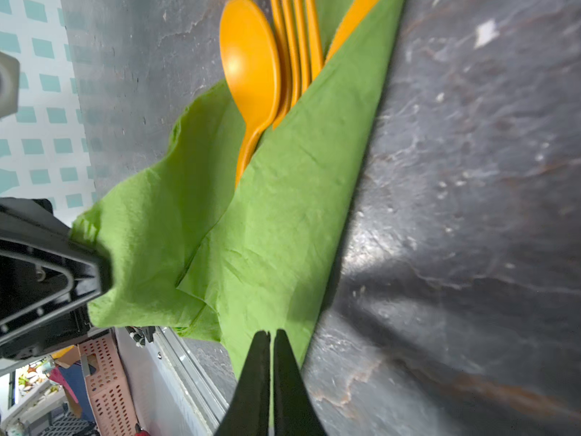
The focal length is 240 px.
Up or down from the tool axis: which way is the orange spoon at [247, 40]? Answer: Up.
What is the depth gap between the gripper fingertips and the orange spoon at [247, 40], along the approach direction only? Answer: 5.9 centimetres.
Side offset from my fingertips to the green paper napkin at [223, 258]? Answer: Left: 2.6 centimetres.
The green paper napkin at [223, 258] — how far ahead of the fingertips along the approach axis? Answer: 5.1 centimetres.
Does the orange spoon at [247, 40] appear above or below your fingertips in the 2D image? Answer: Above.
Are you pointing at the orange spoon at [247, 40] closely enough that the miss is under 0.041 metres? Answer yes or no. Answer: No.
